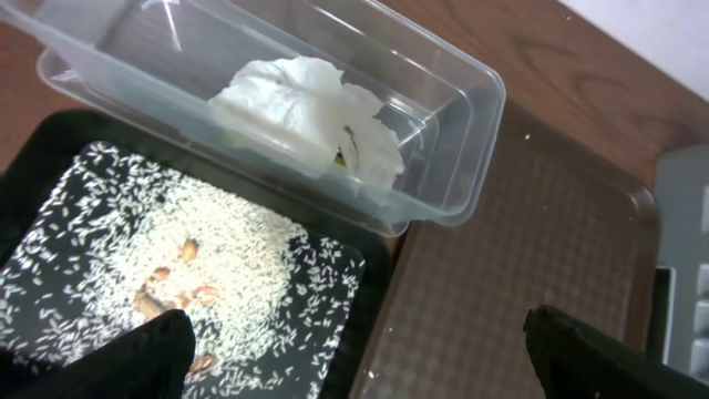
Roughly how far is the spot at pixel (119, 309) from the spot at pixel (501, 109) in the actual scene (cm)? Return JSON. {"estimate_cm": 32.1}
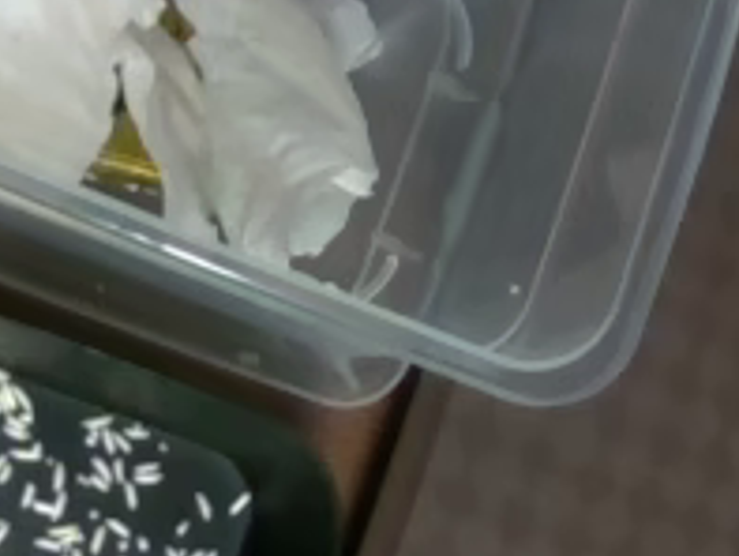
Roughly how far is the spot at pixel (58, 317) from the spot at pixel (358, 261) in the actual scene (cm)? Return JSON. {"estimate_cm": 7.5}
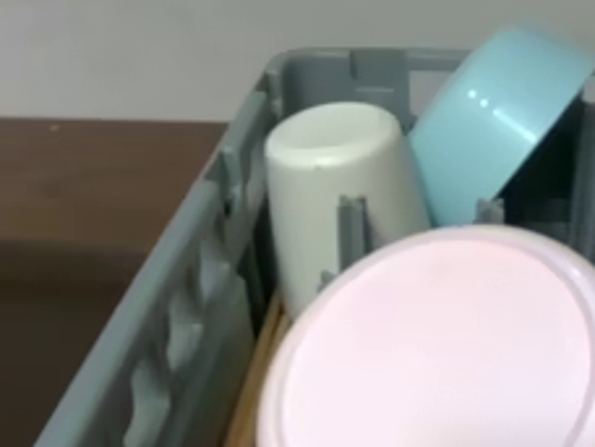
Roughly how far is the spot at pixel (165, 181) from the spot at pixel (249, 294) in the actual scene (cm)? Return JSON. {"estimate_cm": 21.5}
